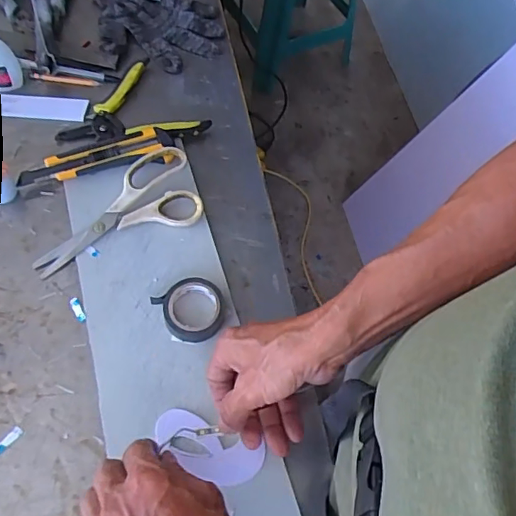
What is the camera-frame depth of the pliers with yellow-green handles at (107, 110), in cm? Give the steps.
Edge pixels: (55, 137), (211, 121)
Physical span across the line of sight ≈ 18.5 cm
Span in the image = √((211 - 55)² + (137 - 121)²) = 157 px
Focal length ≈ 520 px
Distance = focal length × physical span / span in the image = 520 × 18.5 / 157 = 61.3 cm
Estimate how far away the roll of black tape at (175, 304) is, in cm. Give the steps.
Edge pixels: (165, 325), (221, 294)
Physical span across the line of sight ≈ 6.1 cm
Span in the image = √((221 - 165)² + (325 - 294)²) = 64 px
Distance = focal length × physical span / span in the image = 520 × 6.1 / 64 = 49.6 cm
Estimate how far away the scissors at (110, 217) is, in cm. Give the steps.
Edge pixels: (33, 266), (203, 203)
Physical span across the line of sight ≈ 19.1 cm
Span in the image = √((203 - 33)² + (266 - 203)²) = 181 px
Distance = focal length × physical span / span in the image = 520 × 19.1 / 181 = 54.9 cm
